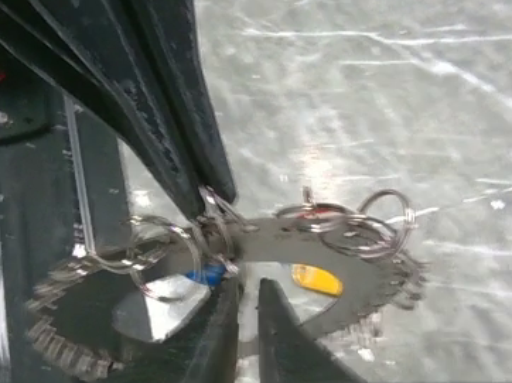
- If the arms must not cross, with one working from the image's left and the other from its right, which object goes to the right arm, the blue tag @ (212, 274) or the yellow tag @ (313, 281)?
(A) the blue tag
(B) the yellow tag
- B
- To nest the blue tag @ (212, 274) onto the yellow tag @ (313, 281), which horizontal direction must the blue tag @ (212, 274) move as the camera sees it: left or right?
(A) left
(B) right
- B
